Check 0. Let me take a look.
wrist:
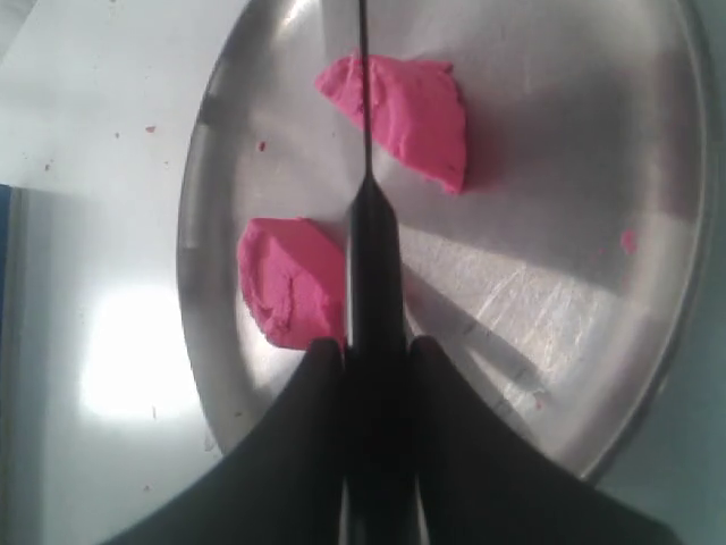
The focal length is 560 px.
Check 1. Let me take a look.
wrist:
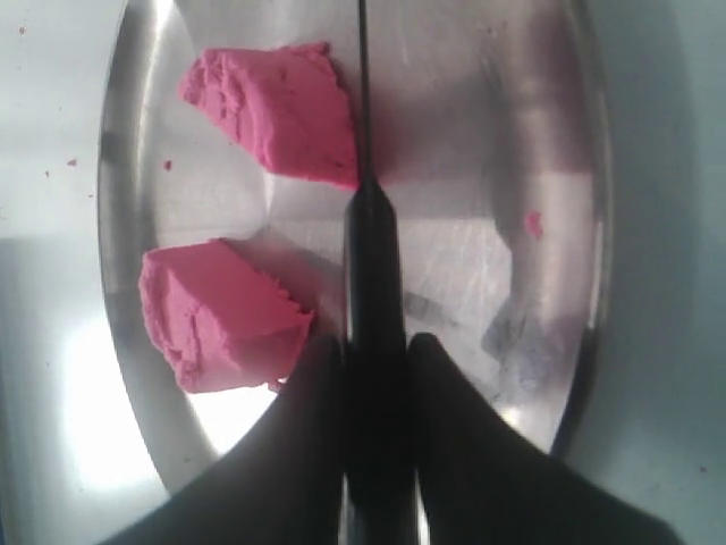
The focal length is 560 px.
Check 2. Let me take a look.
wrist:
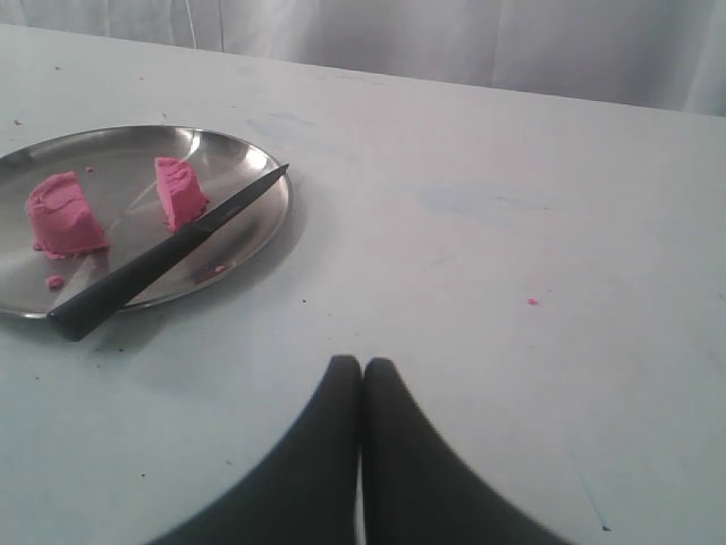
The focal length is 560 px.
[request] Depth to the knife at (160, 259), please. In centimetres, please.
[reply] ~36.4 cm
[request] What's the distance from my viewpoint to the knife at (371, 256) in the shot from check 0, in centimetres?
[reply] ~11.5 cm
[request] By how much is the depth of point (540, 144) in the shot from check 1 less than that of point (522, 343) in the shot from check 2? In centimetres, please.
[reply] 21.4 cm
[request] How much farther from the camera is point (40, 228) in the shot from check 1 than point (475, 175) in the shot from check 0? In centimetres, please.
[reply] 24.0 cm
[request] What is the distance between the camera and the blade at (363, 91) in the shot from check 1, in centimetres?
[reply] ~17.6 cm
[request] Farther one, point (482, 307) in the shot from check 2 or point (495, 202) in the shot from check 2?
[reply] Point (495, 202) in the shot from check 2
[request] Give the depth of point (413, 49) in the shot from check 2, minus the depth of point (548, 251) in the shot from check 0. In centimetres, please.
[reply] 56.7 cm
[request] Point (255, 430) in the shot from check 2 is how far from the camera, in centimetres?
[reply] ~29.3 cm
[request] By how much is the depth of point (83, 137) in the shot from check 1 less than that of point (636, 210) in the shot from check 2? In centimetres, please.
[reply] 9.6 cm
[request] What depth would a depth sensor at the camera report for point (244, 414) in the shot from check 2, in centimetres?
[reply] ~30.1 cm
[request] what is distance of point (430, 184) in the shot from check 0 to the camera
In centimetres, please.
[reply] ~21.5 cm
